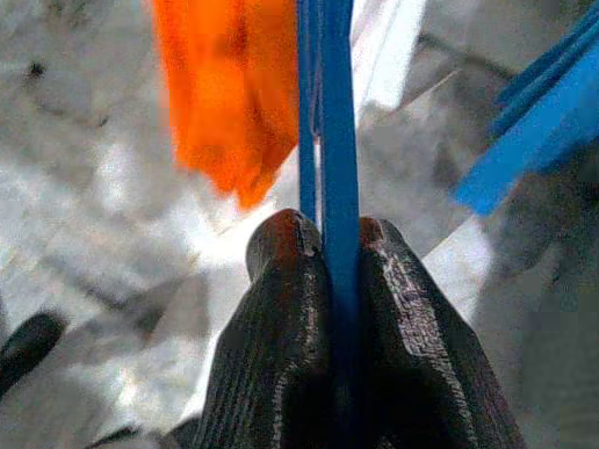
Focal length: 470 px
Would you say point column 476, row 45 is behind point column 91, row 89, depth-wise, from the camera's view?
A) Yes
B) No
A
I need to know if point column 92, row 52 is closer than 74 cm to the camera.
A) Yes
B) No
B
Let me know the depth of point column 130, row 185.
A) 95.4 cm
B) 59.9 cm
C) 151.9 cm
A
